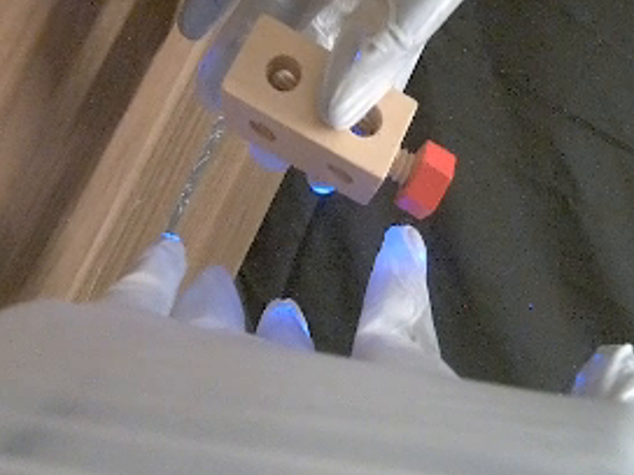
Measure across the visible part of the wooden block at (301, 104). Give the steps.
Actual span ≈ 6.1 cm
Opposite edges: (234, 65), (393, 157)
Span in the image = √((393 − 234)² + (157 − 65)²) = 184 px
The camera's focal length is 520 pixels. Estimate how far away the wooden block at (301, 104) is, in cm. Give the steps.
Distance = focal length × actual span / span in the image = 520 × 6.1 / 184 = 17.2 cm
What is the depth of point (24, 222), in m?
0.22
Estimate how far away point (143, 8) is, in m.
0.24
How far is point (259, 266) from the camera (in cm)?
63.0
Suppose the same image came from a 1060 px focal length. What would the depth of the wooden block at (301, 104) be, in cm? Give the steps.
Distance = focal length × actual span / span in the image = 1060 × 6.1 / 184 = 35.1 cm
